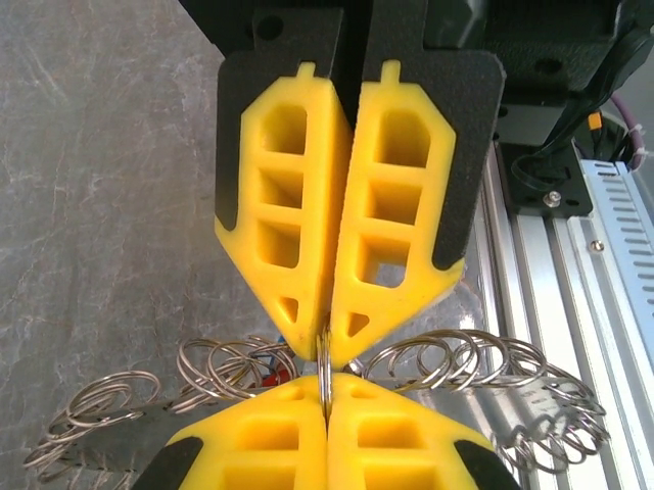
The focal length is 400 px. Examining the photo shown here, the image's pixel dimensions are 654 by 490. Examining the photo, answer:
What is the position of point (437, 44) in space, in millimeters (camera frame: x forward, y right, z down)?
(74, 22, -38)

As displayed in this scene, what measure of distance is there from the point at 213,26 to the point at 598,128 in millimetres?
425

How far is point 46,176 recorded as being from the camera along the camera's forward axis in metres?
0.360

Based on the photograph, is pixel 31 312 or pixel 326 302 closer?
pixel 326 302

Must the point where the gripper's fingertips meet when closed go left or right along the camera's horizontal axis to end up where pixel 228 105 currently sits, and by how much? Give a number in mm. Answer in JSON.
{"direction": "left", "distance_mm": 22}

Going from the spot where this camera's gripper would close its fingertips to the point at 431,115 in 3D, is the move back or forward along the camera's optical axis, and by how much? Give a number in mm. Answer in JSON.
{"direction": "back", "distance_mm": 18}

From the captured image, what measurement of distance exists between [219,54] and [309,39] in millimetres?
439

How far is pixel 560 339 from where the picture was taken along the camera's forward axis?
283 mm

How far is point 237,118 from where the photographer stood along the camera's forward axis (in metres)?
0.089

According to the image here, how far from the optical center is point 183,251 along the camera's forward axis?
318 mm

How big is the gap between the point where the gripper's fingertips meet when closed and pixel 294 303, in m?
0.022

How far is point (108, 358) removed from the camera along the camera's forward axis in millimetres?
270

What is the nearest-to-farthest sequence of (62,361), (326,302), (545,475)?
(326,302)
(545,475)
(62,361)

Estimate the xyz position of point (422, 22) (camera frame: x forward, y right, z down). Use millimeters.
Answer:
(75, 19, -42)

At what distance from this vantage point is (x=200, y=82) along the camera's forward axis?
0.437 meters

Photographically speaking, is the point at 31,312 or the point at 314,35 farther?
the point at 31,312

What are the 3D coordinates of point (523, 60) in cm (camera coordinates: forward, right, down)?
(9.9, 5.0, -4.6)

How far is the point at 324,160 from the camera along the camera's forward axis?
0.276ft

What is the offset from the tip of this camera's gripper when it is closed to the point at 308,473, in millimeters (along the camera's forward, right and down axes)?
(-38, -3, -3)

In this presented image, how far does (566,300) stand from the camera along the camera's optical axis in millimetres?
299

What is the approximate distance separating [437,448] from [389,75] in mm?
66

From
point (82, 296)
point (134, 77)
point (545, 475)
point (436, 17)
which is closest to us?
point (436, 17)

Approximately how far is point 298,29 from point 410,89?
0.028m

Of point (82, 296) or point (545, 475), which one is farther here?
point (82, 296)

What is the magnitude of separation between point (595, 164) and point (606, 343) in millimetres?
181

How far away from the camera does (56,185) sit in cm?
35.4

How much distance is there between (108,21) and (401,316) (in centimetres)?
58.9
